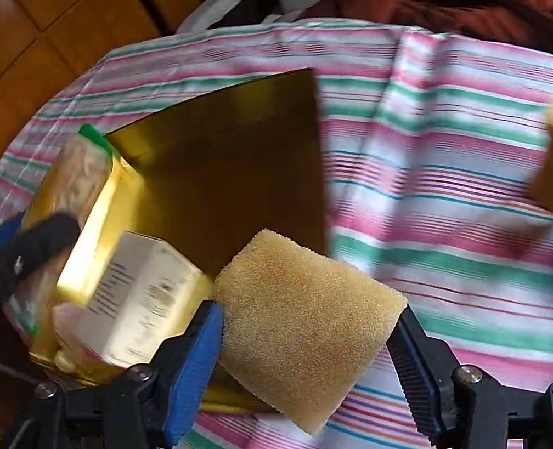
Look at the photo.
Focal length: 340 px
1. Which is closer: the white carton at column 140, row 301, the tan foam sponge block at column 305, row 323?
the tan foam sponge block
2. Which is closer: the spot at pixel column 227, row 238, the spot at pixel column 439, row 229?
the spot at pixel column 439, row 229
3. Which is closer: the spot at pixel column 282, row 51, the spot at pixel column 444, row 446?
the spot at pixel column 444, row 446
4. Which is closer: the spot at pixel column 208, row 216, the spot at pixel column 402, row 335?
the spot at pixel column 402, row 335
5. In this picture, how far from the camera is the spot at pixel column 525, row 223, in inches?
approximately 8.0in
6. distance from the tan foam sponge block at column 305, row 323 to the spot at pixel column 439, row 229, in inches?
approximately 6.4in
